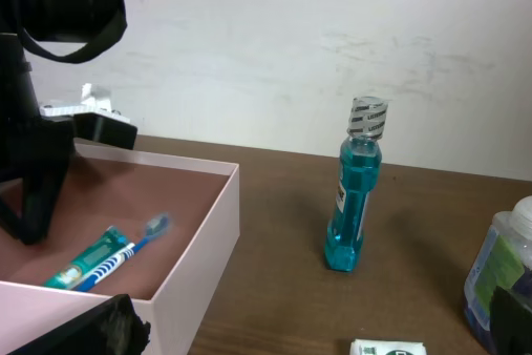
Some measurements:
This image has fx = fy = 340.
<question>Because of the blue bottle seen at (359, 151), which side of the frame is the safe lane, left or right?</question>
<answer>left</answer>
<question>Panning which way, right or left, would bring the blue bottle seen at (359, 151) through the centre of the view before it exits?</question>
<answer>right</answer>
